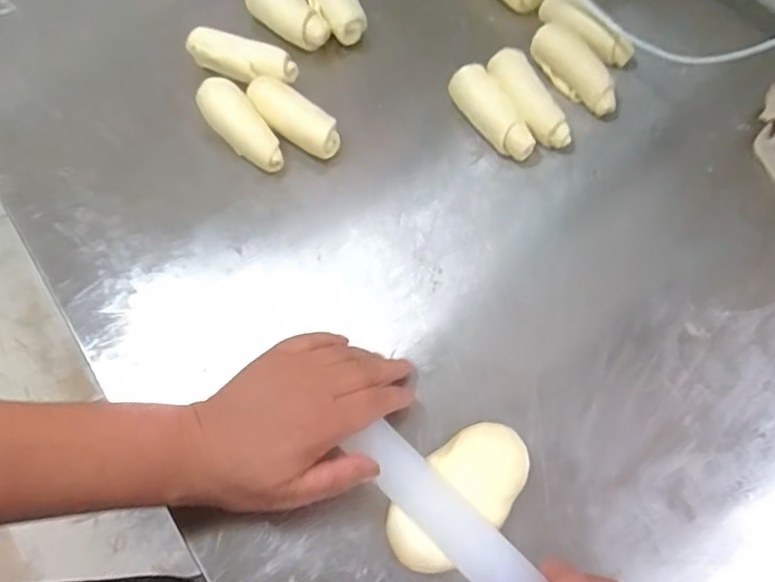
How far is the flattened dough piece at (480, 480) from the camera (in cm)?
38.4
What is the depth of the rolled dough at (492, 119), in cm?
51.8
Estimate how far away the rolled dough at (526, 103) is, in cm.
52.5
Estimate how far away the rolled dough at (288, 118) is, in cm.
51.4
